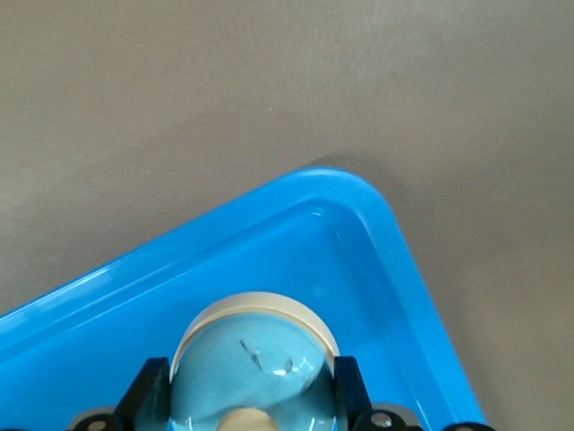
Prompt: Where along the depth axis is point (286, 362), counting from the camera?
Response: 141 millimeters.

Prompt: How far from the camera would you say point (213, 64) is?
Response: 218 millimeters.

Prompt: Calculate the distance from point (376, 65) to point (213, 64).
Response: 80 millimeters.

Prompt: what depth is point (376, 65) at
Response: 224 millimeters.

Prompt: Please report the distance between the lens and point (229, 21).
Response: 216 millimeters.

